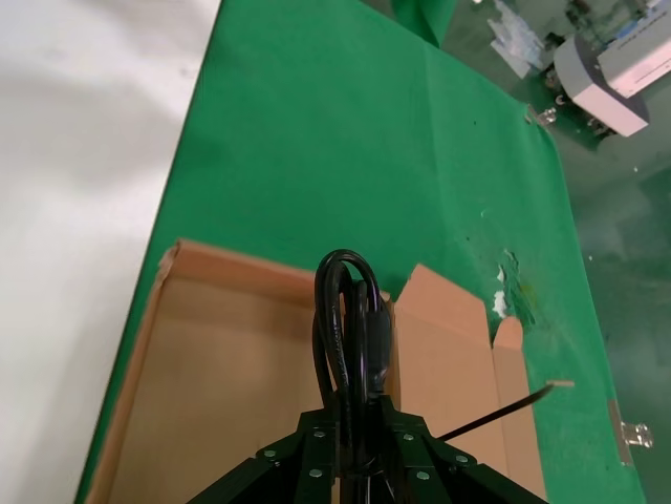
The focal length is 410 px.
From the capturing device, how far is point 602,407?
0.511 m

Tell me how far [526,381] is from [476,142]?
34.3cm

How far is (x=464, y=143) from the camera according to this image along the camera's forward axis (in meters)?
0.591

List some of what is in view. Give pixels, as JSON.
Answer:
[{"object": "cord", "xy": [352, 324]}]

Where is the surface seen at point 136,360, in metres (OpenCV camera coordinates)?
(-0.128, 0.067, 0.259)

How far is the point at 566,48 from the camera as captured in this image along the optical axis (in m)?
2.701

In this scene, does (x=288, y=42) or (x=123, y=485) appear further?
(x=288, y=42)

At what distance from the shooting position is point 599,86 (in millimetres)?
2473

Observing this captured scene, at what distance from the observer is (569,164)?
2533 mm

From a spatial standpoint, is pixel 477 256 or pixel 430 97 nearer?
pixel 477 256

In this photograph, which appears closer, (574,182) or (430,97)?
(430,97)

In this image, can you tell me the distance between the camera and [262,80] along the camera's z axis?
44.1 cm

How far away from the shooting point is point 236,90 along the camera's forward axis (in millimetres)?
416

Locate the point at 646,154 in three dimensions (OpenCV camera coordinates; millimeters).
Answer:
(2480, -801, 3262)

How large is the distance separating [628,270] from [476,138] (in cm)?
238.5

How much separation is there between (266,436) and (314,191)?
23.0cm

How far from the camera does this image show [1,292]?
252 mm

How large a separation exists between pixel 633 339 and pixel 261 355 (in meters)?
2.499
